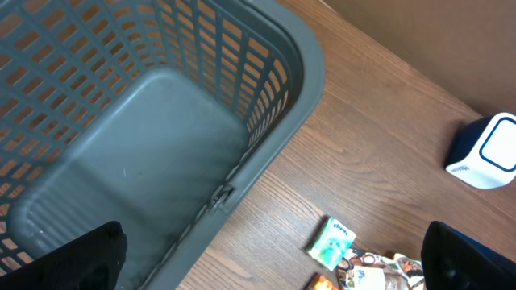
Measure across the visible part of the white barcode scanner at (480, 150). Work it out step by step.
True size ≈ 13.3 cm
Edges: (480, 119), (480, 188)
Size in pixels = 188 - 119 = 69 px
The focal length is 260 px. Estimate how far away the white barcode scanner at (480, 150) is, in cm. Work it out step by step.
Depth = focal length · true size / size in pixels = 260 · 13.3 / 69 = 50.1 cm
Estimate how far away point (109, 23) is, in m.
0.331
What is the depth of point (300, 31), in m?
0.215
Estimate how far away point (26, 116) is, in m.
0.326
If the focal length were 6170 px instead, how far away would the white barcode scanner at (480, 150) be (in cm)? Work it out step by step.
Depth = focal length · true size / size in pixels = 6170 · 13.3 / 69 = 1189.3 cm
